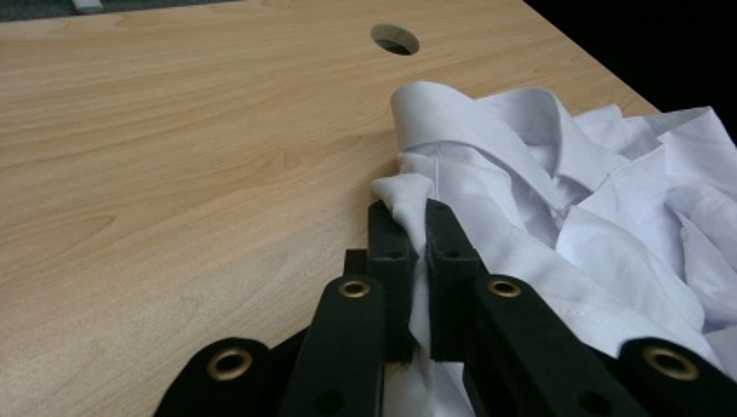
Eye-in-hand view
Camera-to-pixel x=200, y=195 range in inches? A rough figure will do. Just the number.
9
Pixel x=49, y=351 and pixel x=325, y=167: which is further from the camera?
pixel x=325, y=167
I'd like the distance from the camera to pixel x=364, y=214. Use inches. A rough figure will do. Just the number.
10
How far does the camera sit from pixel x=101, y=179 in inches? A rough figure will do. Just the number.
8
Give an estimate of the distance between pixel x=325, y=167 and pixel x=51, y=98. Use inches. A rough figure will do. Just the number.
7
